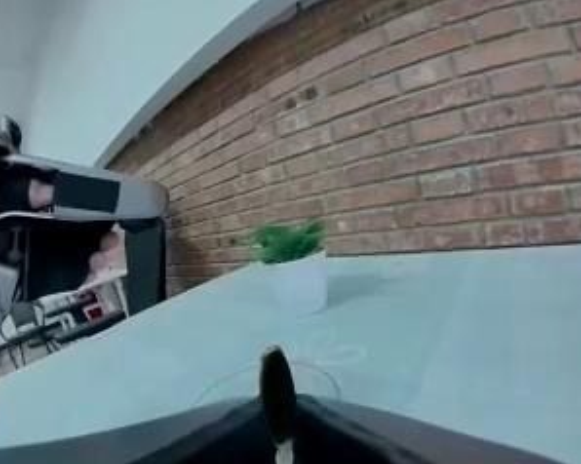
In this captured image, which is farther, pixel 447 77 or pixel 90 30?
pixel 90 30

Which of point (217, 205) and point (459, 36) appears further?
point (217, 205)

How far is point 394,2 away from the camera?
0.544 meters

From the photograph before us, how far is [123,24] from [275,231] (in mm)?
1196

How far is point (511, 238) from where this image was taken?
0.517 m

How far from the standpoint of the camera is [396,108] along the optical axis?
0.609m

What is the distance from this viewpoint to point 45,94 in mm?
2068

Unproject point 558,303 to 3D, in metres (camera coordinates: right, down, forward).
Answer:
(0.340, 0.085, 0.289)

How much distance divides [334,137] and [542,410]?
2.234ft

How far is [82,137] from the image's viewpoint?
5.051ft

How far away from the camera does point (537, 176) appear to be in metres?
0.465

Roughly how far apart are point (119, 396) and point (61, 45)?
2.425m

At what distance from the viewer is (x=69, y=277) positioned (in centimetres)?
17.7

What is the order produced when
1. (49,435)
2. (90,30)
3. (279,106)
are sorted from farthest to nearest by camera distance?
(90,30)
(279,106)
(49,435)

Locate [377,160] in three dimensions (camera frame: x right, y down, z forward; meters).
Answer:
(0.202, -0.168, 0.668)

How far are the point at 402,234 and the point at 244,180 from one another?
539mm

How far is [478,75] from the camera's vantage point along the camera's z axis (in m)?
0.489

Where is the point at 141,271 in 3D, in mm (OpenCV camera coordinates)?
(-654, 170, 1205)

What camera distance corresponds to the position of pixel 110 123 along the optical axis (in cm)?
123.8

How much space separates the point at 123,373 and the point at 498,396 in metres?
0.479

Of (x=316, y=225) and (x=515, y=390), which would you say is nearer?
(x=515, y=390)

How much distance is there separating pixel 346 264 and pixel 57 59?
8.244 ft

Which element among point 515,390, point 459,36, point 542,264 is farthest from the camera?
point 459,36
